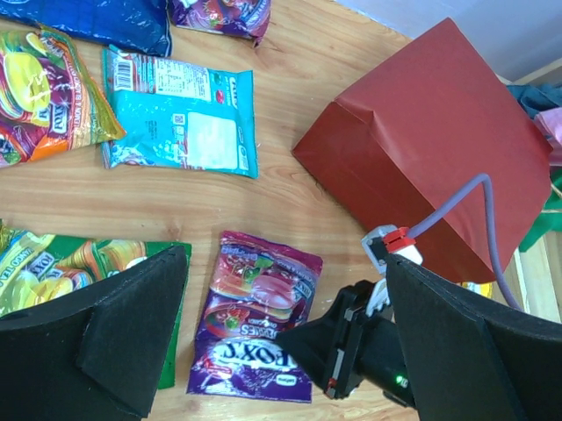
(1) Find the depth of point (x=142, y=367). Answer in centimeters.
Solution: 10.5 cm.
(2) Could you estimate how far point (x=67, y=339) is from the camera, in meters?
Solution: 0.069 m.
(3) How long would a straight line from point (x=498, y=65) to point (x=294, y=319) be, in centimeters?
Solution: 75.3 cm.
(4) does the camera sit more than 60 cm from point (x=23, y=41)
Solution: Nope.
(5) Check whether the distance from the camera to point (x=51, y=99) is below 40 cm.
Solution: Yep.
